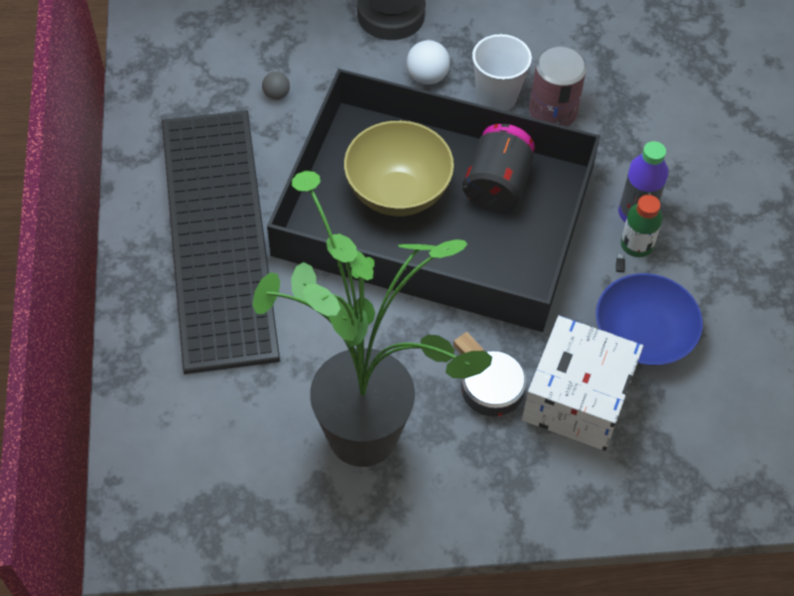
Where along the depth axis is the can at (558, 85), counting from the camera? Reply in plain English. Around 1.93 meters.
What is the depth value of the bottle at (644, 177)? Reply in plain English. Estimated at 1.83 meters.
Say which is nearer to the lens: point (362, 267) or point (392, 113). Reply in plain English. Closer: point (362, 267)
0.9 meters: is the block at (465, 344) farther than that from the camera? Yes
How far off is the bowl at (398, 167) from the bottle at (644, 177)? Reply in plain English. 0.36 meters
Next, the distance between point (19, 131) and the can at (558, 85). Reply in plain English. Close to 1.34 meters.
